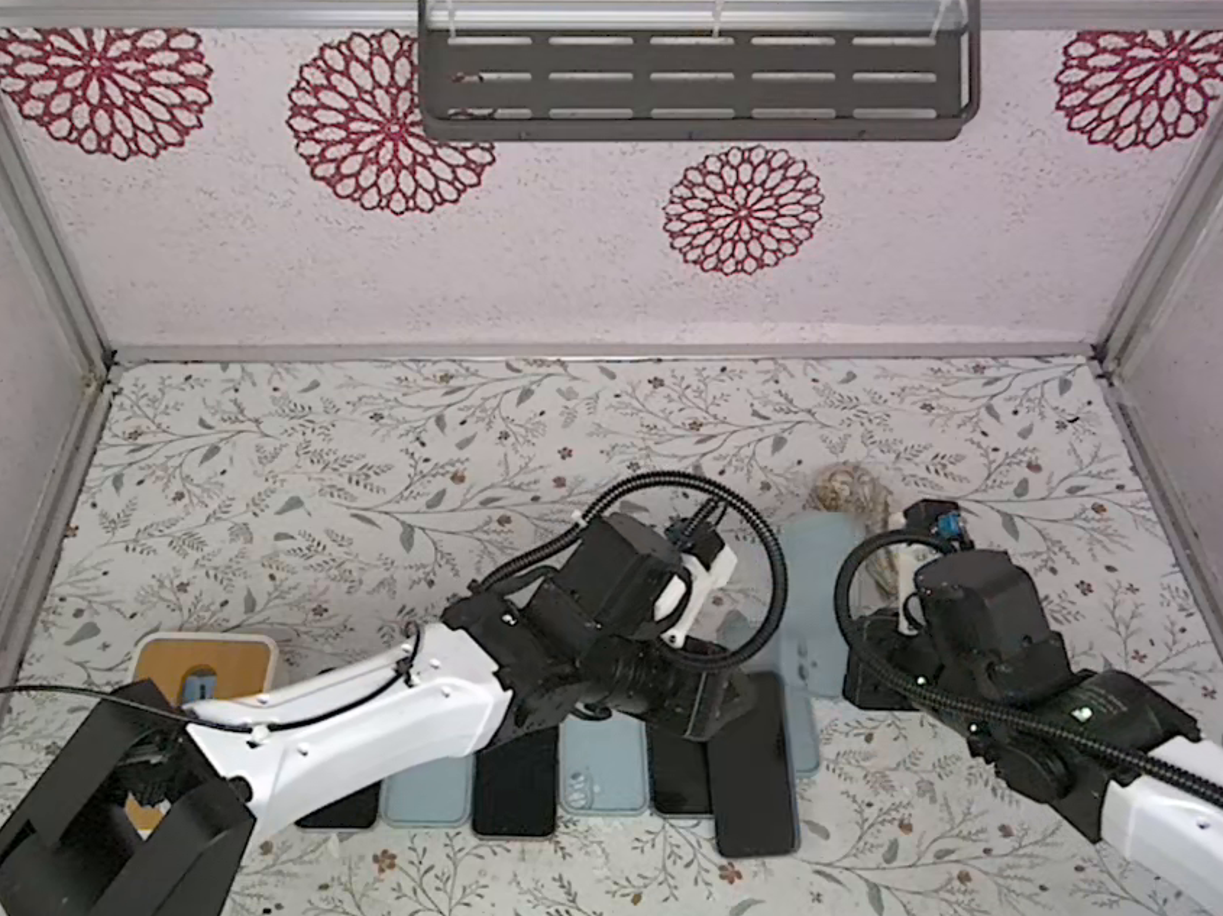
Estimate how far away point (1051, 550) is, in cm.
107.4
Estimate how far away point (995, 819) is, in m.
0.898
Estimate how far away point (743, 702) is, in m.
0.799
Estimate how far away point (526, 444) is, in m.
1.153
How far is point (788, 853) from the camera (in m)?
0.848
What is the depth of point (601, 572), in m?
0.658
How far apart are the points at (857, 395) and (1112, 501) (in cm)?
28.0
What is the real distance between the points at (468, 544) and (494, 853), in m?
0.307
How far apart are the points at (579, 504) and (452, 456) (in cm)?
14.9
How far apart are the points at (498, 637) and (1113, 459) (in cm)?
82.6
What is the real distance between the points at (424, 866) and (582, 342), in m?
0.630
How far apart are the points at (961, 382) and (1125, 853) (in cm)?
74.0
